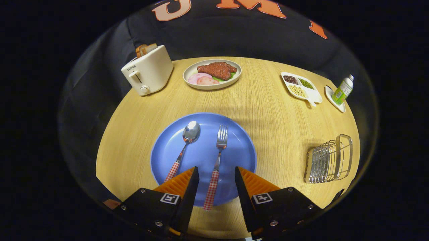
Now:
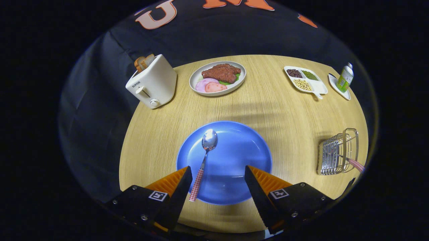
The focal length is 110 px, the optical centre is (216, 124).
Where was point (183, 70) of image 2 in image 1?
[180, 64]
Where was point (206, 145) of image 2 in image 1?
[186, 136]
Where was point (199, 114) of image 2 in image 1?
[186, 106]
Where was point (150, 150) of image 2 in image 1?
[129, 137]
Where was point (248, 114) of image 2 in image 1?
[236, 111]
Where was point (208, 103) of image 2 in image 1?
[197, 96]
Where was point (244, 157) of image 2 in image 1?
[227, 155]
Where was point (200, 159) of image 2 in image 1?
[178, 151]
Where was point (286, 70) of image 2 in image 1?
[282, 76]
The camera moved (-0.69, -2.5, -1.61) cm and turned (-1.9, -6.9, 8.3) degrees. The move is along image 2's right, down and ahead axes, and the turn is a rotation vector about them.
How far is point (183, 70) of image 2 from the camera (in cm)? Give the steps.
In image 1: (180, 64)
Lens distortion: too large to triangulate
Depth by eye ≈ 48.3 cm
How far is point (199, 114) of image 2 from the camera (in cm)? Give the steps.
In image 1: (186, 106)
Lens distortion: small
Corrected for the turn = (186, 106) rotated by (1.9, 6.9, -8.3) degrees = (197, 106)
Parallax in y = 106 − 114 = -8 px, too small to triangulate
Depth by eye ≈ 31.3 cm
